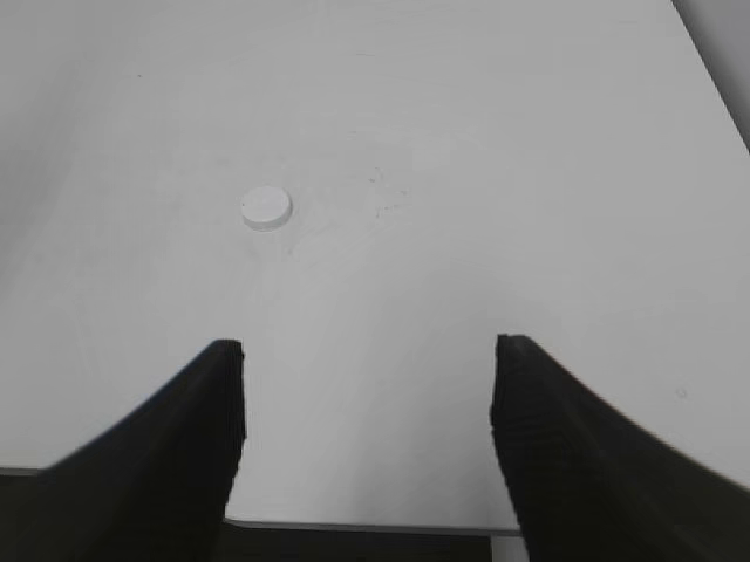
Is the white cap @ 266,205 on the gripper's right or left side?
Pretty sure it's left.
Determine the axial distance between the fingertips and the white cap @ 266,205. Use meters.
Around 0.341 meters to go.
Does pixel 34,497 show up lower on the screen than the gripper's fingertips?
Yes.
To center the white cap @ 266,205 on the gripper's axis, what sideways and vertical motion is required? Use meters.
Move 0.079 meters left and 0.078 meters down.
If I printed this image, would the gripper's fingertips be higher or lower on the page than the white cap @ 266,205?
In the image, the gripper's fingertips appear lower than the white cap @ 266,205.
